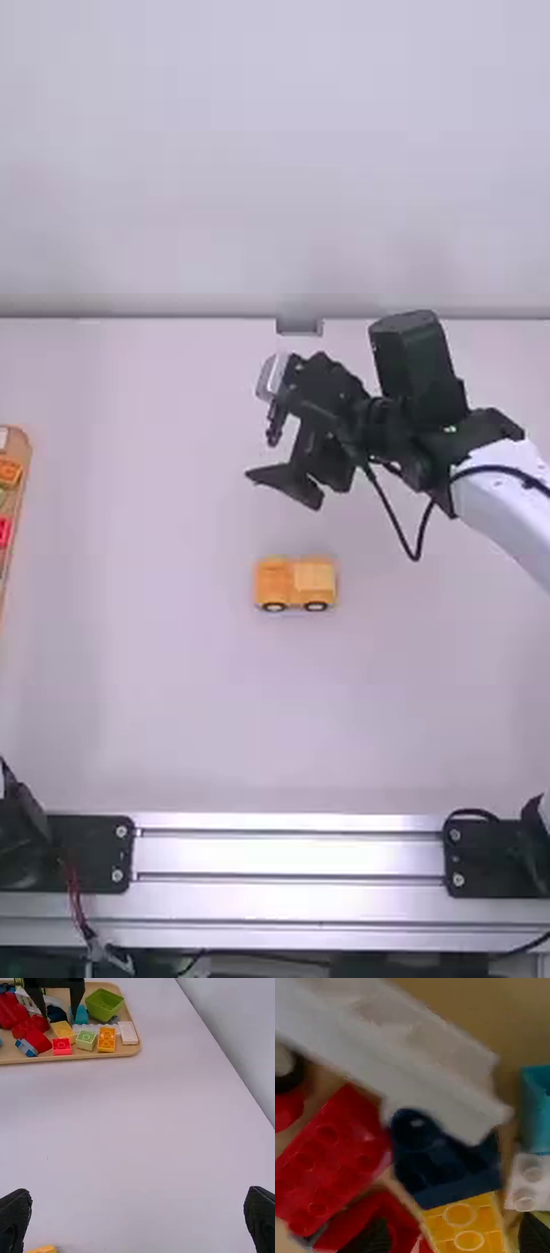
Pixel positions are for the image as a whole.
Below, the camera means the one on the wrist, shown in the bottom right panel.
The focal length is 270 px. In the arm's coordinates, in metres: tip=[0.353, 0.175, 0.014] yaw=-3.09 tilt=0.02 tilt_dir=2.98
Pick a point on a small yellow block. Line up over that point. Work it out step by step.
Small yellow block: pixel (463, 1229)
Spot straight below the gripper: (453, 1205)
Error right in the image ≈ 0.004 m
Error up in the image ≈ -0.014 m
Image right, in the arm's axes = (cos(yaw), sin(yaw)) = (cos(-3.09), sin(-3.09)) = (-0.999, -0.052)
Image up, in the arm's axes = (-sin(yaw), cos(yaw)) = (0.052, -0.999)
Move = error right × image right + error up × image up = 0.004 × (-0.999, -0.052) + (-0.014) × (0.052, -0.999) = (-0.005, 0.014) m
Target = tip + move = (0.353, 0.175) + (-0.005, 0.014) = (0.348, 0.189) m
Length of the move = √((-0.005)² + 0.014²) = 0.015 m
Lined up to begin with (within 0.02 m)? 0.015 < 0.02, so yes
